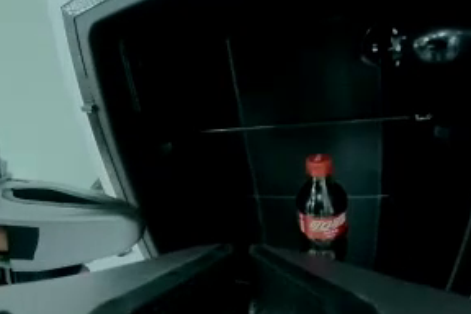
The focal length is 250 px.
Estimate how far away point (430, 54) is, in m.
0.164
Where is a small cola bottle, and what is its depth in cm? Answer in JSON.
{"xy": [321, 206], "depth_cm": 27.2}
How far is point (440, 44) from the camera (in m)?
0.155
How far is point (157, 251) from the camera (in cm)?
27.6
